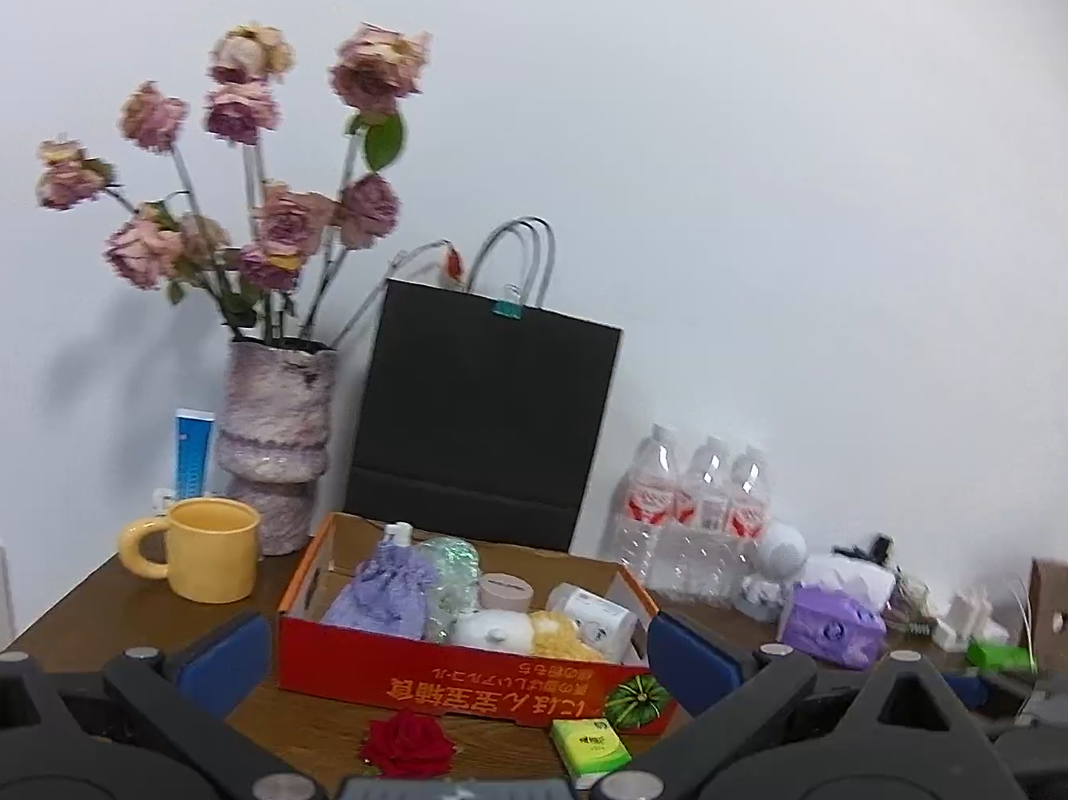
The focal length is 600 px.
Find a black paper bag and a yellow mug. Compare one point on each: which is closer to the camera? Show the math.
Black paper bag: pixel (480, 418), depth: about 61.2 cm
Yellow mug: pixel (210, 536), depth: about 50.7 cm
Comparison: 50.7 < 61.2
Answer: yellow mug
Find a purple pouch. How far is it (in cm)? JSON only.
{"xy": [830, 626], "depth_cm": 61.5}
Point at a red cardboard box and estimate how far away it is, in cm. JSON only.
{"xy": [352, 665], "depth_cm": 41.9}
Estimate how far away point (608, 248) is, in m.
0.682
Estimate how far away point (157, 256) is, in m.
0.447
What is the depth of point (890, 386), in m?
0.727
